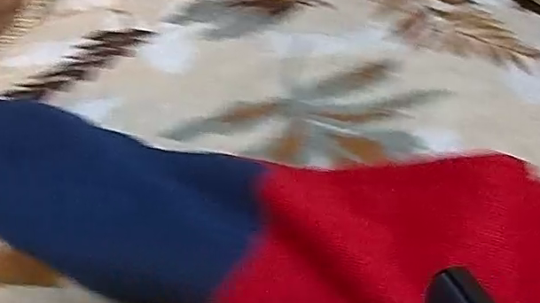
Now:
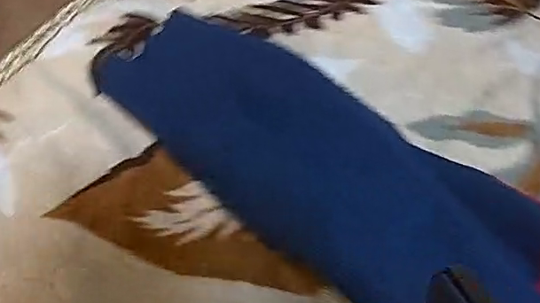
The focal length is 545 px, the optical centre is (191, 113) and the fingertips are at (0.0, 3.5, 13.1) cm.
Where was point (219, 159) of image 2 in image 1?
out of view
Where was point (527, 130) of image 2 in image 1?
[279, 106]
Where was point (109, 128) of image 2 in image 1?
out of view
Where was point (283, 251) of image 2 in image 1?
[37, 257]
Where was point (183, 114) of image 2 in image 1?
out of view
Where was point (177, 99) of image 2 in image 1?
out of view
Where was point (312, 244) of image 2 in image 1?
[50, 246]
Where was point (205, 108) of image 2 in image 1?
out of view
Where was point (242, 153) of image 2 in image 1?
[4, 192]
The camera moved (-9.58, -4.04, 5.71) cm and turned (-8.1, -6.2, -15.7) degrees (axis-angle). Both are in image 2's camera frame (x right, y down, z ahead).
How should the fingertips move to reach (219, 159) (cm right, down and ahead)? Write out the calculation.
In image 1: out of view, so can't triangulate
Estimated depth ≈ 23.6 cm
Right of the camera = (x - centre x) * depth / focal length = (219 - 191) * 23.6 / 545 = 1.2 cm
Down from the camera = (y - centre y) * depth / focal length = (159 - 113) * 23.6 / 545 = 2.0 cm
Offset = (right, down, depth) - fingertips = (1.2, 2.0, 23.6) - (0.0, 3.5, 13.1) = (1.2, -1.5, 10.5) cm
Between the fingers? no
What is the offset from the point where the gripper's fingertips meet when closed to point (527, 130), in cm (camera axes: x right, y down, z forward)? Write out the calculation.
In image 1: (279, 106)
Lens distortion: too large to triangulate
Estimated depth ≈ 26.9 cm
Right of the camera ≈ 19.2 cm
Down from the camera ≈ 1.0 cm
Offset = (right, down, depth) - fingertips = (19.2, 1.0, 26.9) - (0.0, 3.5, 13.1) = (19.2, -2.5, 13.8) cm
Between the fingers? no
